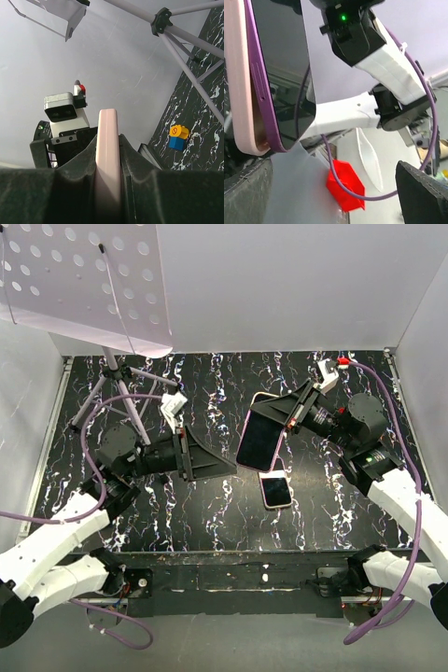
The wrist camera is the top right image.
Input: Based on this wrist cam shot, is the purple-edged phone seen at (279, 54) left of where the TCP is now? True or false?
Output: true
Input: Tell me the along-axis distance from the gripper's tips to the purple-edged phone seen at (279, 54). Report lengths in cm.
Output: Still 3.9 cm.
